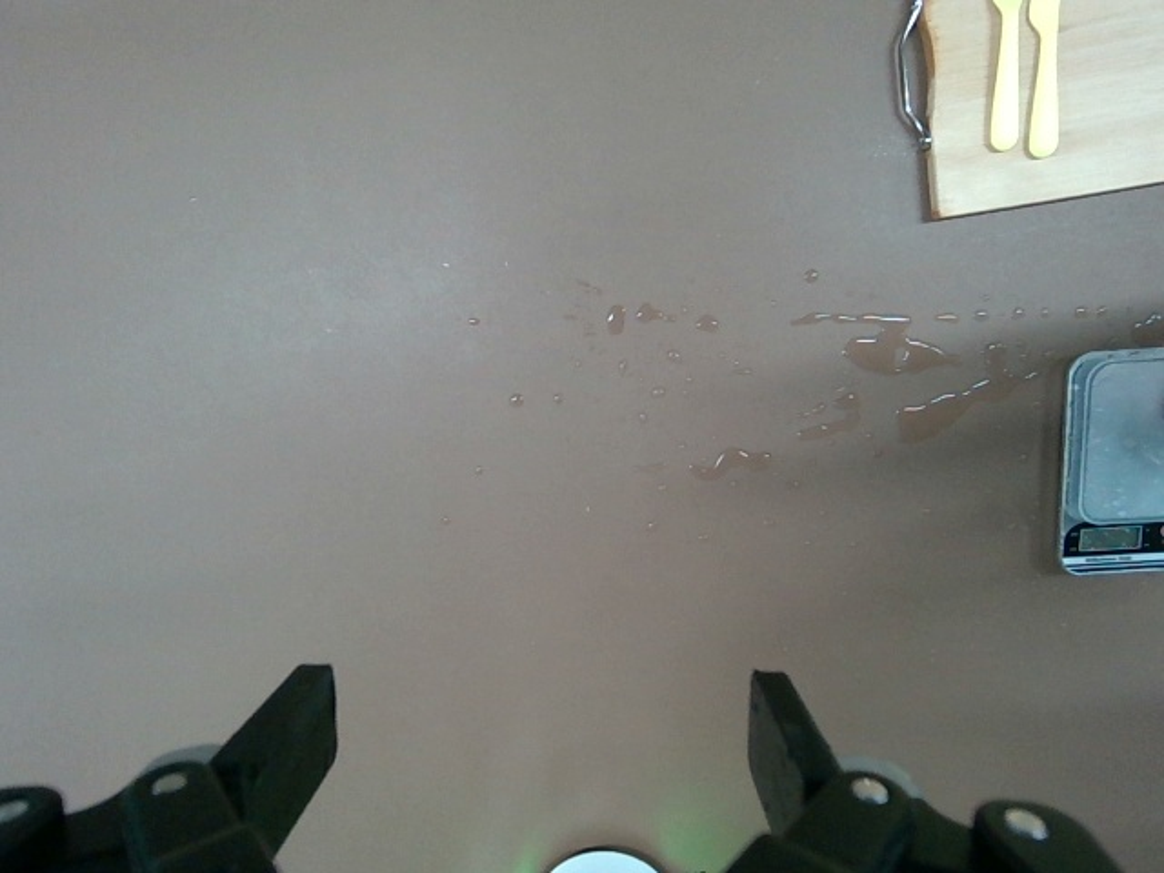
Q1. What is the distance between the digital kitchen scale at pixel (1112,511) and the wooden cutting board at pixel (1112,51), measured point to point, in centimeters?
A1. 37.9 cm.

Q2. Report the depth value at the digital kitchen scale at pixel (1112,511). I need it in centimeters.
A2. 61.0 cm.

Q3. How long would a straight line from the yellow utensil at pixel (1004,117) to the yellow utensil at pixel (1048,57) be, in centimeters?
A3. 5.3 cm.

